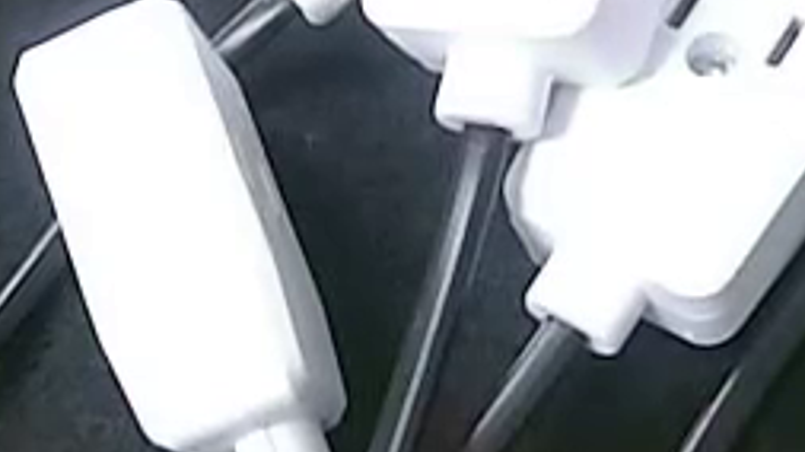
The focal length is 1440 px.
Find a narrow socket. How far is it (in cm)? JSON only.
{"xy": [167, 253], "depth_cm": 15.8}
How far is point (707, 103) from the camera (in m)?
0.154
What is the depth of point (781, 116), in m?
0.151
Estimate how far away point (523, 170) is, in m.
0.160
